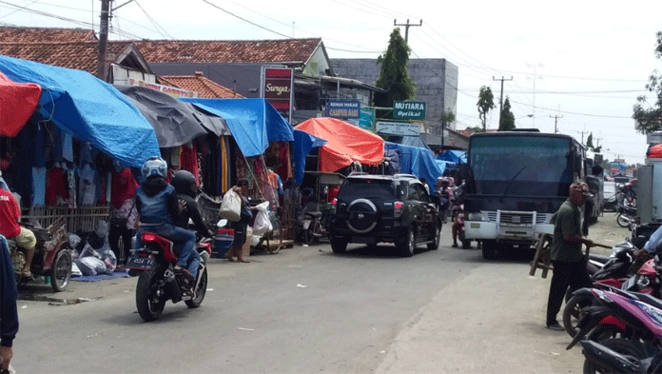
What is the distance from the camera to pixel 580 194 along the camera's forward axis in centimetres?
1035

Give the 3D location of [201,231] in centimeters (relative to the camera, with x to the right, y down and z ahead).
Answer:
(-169, 58, 1104)

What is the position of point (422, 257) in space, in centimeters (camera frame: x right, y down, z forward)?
(225, 172, 2078)

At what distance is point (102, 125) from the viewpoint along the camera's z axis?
555 inches

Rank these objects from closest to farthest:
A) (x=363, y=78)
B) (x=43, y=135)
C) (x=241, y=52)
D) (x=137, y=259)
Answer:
1. (x=137, y=259)
2. (x=43, y=135)
3. (x=241, y=52)
4. (x=363, y=78)

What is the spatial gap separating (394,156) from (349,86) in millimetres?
15603

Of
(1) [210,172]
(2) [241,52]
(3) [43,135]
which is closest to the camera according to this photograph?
(3) [43,135]

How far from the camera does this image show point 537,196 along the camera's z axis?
64.6 ft

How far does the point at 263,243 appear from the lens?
20.5 metres

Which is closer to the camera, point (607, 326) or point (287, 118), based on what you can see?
point (607, 326)

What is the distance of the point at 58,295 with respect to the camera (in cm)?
1251

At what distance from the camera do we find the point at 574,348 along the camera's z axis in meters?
9.48

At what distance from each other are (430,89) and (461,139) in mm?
5112

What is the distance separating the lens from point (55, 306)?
11.5m

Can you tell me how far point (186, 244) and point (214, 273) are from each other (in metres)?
5.41

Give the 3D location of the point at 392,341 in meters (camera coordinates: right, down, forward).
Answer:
(0.69, 1.73, 9.52)

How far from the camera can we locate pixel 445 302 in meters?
12.9

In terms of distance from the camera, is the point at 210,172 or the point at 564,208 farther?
the point at 210,172

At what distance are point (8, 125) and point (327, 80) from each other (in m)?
33.9

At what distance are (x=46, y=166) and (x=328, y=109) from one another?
24.7 metres

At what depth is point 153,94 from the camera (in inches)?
709

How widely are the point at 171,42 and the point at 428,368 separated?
4678 centimetres

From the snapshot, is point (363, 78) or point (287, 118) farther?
point (363, 78)
